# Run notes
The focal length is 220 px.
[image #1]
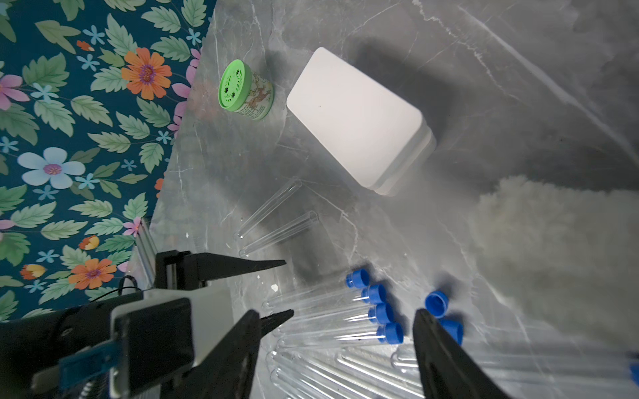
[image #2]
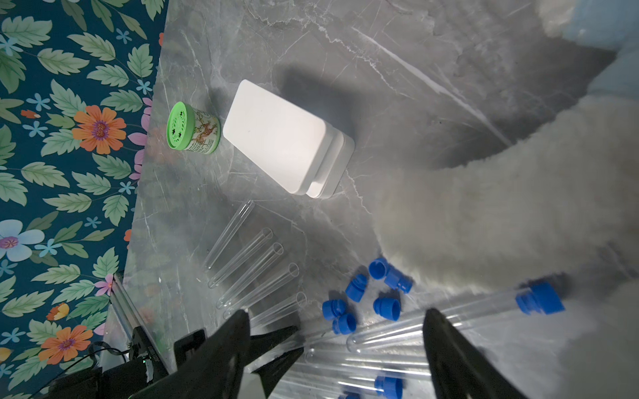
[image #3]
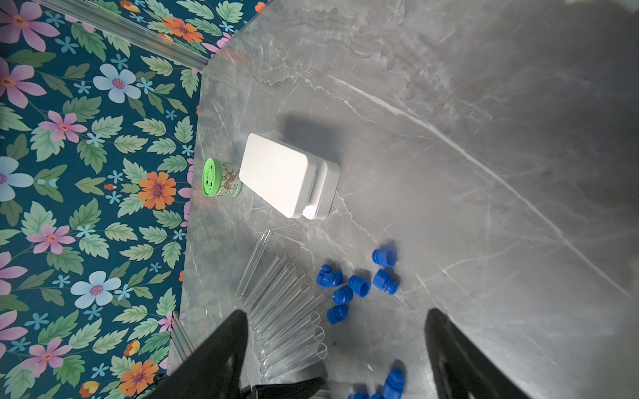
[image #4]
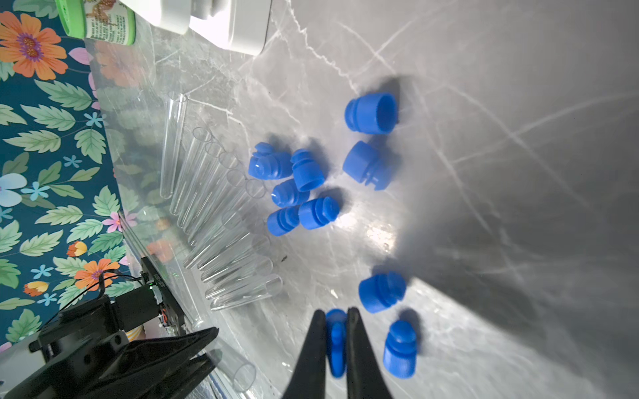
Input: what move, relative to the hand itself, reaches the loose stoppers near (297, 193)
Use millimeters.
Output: 20 mm left / 30 mm up / 54 mm forward
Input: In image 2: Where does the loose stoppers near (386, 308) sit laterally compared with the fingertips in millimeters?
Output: 45 mm right
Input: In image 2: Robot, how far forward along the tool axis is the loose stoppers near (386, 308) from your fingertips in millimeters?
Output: 63 mm
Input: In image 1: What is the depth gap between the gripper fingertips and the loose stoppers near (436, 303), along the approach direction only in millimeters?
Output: 58 mm
